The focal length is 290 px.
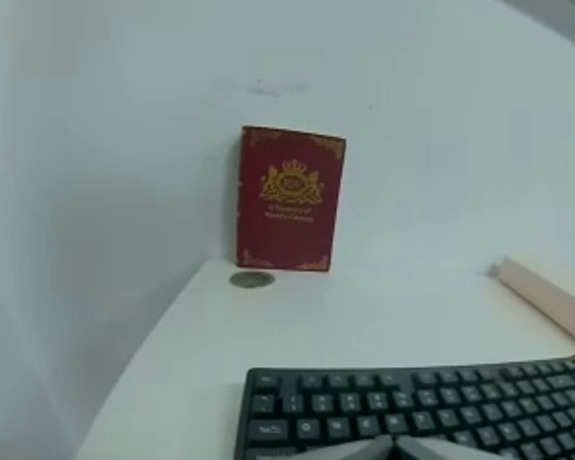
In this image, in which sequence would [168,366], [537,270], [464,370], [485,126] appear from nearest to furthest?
[464,370] < [168,366] < [537,270] < [485,126]

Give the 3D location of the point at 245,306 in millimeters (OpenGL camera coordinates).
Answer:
(-57, -97, -377)

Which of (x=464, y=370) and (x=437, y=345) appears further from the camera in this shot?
(x=437, y=345)

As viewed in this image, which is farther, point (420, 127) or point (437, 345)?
point (420, 127)

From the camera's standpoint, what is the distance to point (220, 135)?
49.5 cm

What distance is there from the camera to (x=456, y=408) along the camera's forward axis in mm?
148

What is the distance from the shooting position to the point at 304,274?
19.02 inches

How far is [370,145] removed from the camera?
486 mm

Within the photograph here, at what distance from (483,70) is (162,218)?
0.63 metres

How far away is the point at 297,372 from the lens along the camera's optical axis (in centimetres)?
20.0

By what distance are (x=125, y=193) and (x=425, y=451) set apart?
0.57m

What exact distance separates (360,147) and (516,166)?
1.071 feet

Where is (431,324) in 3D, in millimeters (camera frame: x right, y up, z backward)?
(185, -121, -331)

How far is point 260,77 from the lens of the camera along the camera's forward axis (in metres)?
0.47

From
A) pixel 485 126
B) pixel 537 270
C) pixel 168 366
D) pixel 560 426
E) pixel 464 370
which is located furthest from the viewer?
pixel 485 126

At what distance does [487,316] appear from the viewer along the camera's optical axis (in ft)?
1.13

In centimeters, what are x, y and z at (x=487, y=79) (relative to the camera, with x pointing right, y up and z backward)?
(34.1, 30.1, -44.0)

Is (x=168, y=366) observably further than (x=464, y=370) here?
Yes

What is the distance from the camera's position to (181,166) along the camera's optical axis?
50.8 centimetres

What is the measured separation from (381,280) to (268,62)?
0.40m

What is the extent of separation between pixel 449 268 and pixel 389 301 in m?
0.22

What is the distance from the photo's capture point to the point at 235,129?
19.37 inches

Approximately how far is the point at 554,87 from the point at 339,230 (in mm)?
546
